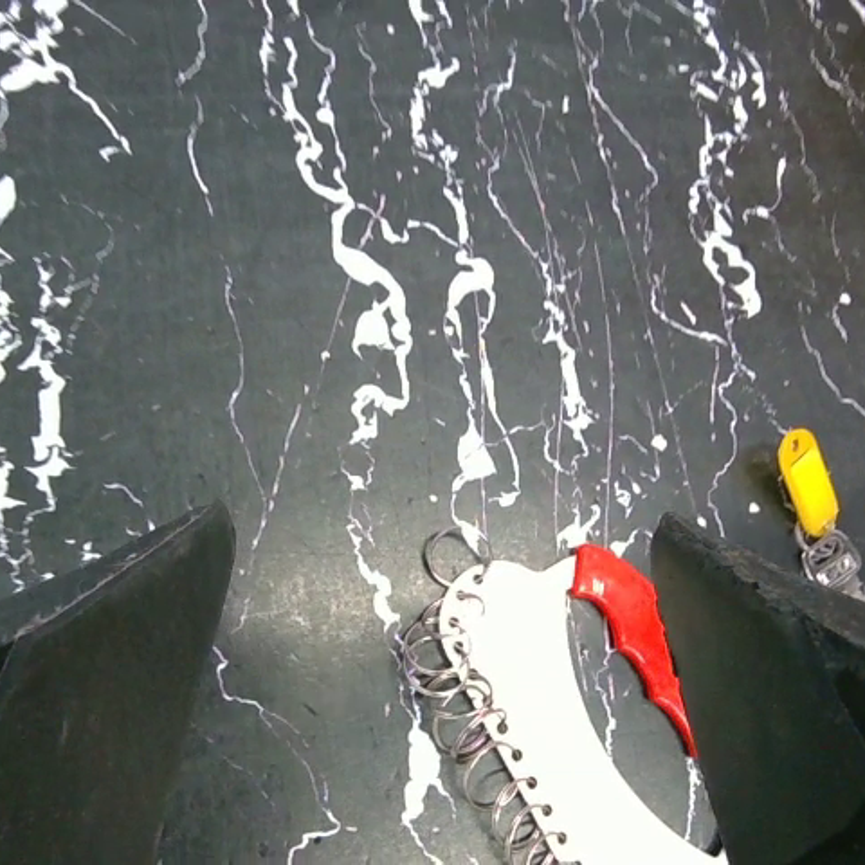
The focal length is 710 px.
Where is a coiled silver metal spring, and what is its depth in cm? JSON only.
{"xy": [453, 692], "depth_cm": 23.8}
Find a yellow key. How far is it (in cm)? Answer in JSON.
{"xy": [802, 460], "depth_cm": 28.5}
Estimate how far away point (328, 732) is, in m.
0.226
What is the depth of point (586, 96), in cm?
33.3
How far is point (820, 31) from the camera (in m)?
0.394
